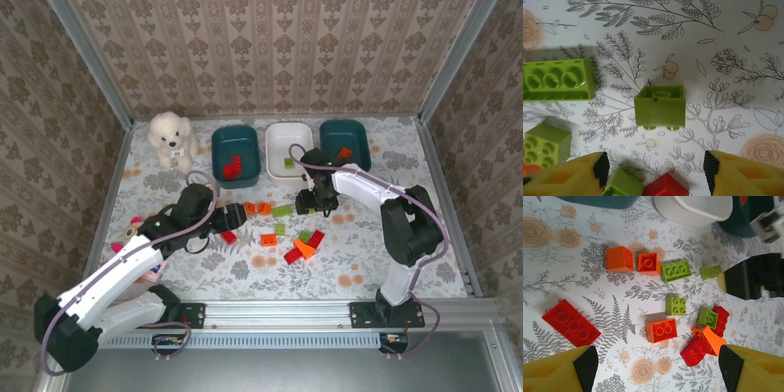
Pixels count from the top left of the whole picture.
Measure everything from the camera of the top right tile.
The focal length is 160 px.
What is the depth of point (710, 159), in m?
0.085
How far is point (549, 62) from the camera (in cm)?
11.8
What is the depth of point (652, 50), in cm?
11.7
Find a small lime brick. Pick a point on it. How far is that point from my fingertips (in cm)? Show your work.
Where the fingertips would meet: pixel (656, 158), depth ≈ 9.3 cm
Small lime brick: pixel (660, 106), depth ≈ 9.7 cm
Ahead = object depth − fingertip depth = 9.7 − 9.3 = 0.4 cm
Right of the fingertips ≈ 0.2 cm
Down from the fingertips ≈ -3.0 cm
Distance = √(ahead² + right² + down²) = √(0.4² + 0.2² + (-3.0)²) = 3.0 cm
